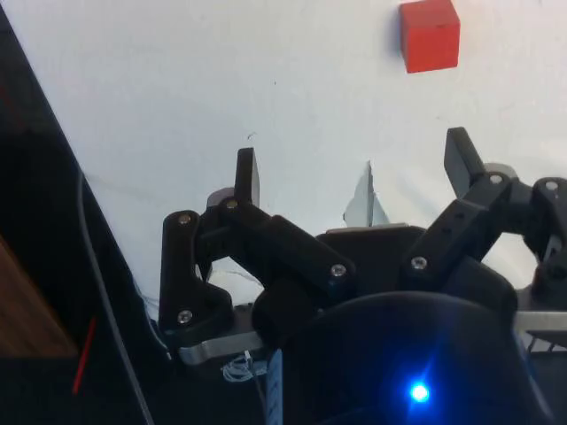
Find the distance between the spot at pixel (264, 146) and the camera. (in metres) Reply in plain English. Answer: It's 0.675 m away.
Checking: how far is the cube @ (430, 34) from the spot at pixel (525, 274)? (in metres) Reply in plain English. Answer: Looks like 0.503 m.
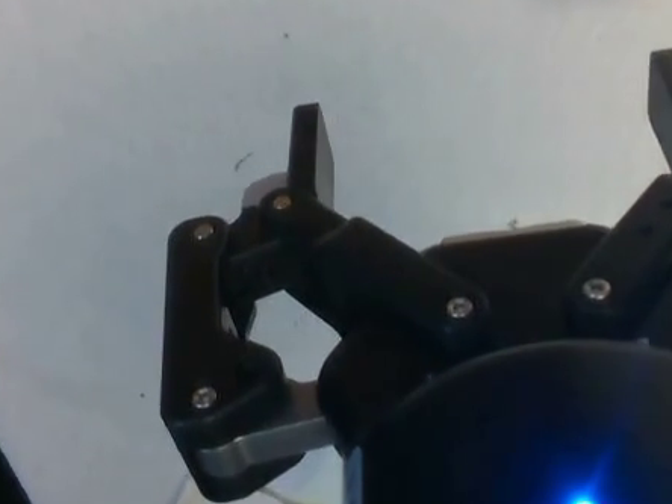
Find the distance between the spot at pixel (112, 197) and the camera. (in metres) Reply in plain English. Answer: It's 0.531 m away.
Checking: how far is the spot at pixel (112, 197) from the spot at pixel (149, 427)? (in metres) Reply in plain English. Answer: Looks like 0.205 m.
